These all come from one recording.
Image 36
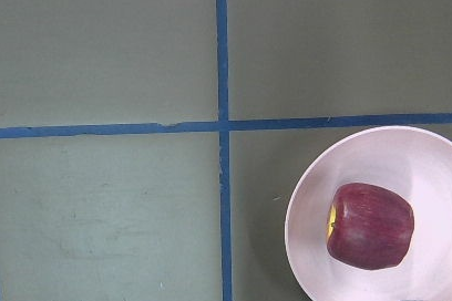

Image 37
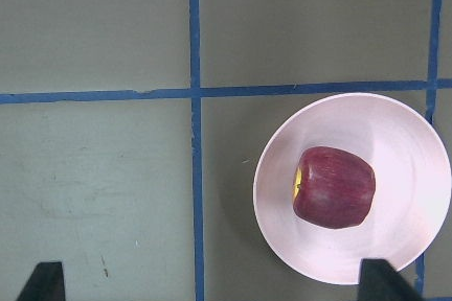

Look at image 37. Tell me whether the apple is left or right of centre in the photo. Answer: Right
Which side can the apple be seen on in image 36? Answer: Right
